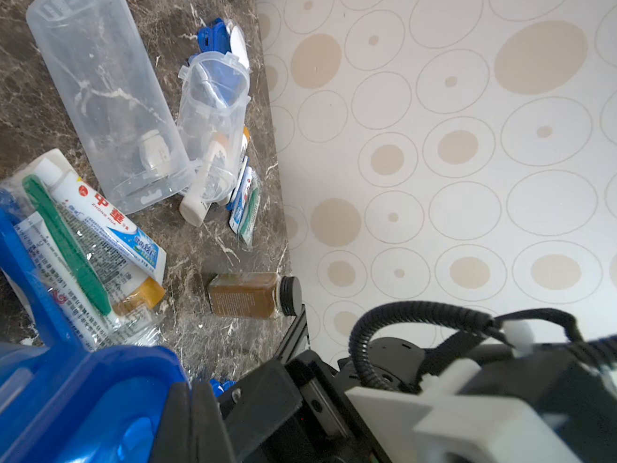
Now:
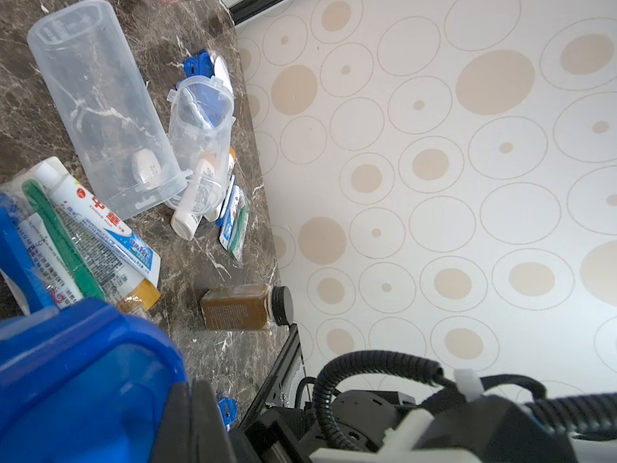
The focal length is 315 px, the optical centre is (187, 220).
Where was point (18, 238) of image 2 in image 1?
[18, 239]
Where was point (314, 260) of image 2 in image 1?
[326, 242]
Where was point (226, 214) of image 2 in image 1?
[238, 197]
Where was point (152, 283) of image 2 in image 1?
[157, 281]
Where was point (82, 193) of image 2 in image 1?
[84, 190]
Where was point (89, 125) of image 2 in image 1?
[94, 109]
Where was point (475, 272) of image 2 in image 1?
[494, 262]
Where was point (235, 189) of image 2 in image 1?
[248, 170]
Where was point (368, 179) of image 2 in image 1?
[389, 160]
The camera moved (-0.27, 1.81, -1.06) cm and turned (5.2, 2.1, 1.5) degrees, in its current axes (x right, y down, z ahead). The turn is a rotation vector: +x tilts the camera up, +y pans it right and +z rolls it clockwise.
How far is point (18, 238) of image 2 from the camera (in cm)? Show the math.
In image 1: (18, 239)
Lens distortion: small
Without the rotation = (18, 239) rotated by (-5.2, -2.1, -1.5) degrees = (2, 273)
Parallax in y = 273 - 238 = 35 px
Pixels from centre = 273 - 220 = 53 px
Depth = (focal length · move down - pixels from centre · move ahead) / parallax = (315 · 1.81 - 53 · (-1.06)) / 35 = (570.15 - (-56.18)) / 35 = 626.33 / 35 = 17.9 cm
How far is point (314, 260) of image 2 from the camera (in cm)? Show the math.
In image 1: (326, 242)
Lens distortion: small
Without the rotation = (326, 242) rotated by (-5.2, -2.1, -1.5) degrees = (315, 267)
Parallax in y = 267 - 260 = 7 px, too small to triangulate
Depth ≈ 74.9 cm
